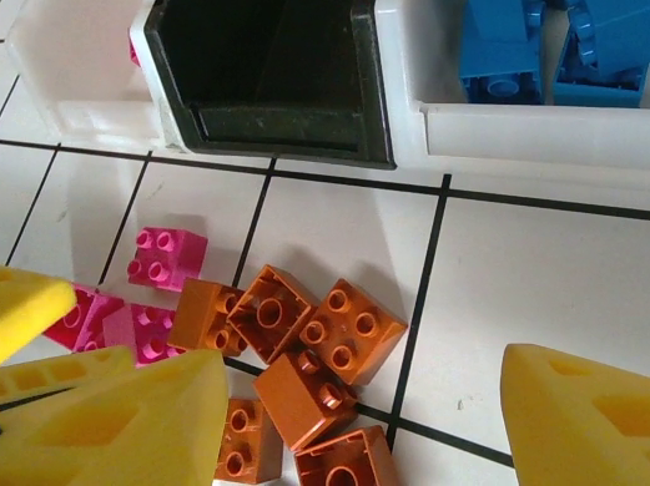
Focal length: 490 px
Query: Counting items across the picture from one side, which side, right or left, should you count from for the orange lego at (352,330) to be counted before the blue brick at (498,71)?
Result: left
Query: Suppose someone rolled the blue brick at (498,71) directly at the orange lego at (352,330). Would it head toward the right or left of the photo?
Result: left
